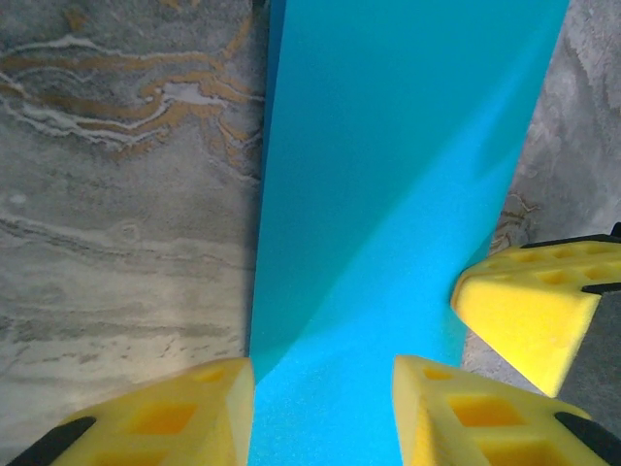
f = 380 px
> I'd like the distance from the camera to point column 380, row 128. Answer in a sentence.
Seen from the camera, point column 380, row 128 lies at a depth of 95 mm.
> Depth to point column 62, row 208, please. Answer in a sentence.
The z-distance from the camera to point column 62, row 208 is 63 mm.
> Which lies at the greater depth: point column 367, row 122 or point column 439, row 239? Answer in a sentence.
When point column 367, row 122 and point column 439, row 239 are compared by camera distance, the farther is point column 439, row 239.
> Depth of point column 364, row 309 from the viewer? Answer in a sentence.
From where the picture was taken, point column 364, row 309 is about 113 mm away.
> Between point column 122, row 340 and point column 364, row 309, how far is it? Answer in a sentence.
As the crow flies, point column 364, row 309 to point column 122, row 340 is 65 mm.
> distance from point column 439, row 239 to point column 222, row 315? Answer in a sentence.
Point column 439, row 239 and point column 222, row 315 sit about 73 mm from each other.
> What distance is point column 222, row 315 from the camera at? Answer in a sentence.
The distance between the camera and point column 222, row 315 comes out to 87 mm.
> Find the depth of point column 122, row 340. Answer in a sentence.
The camera sees point column 122, row 340 at a depth of 75 mm.
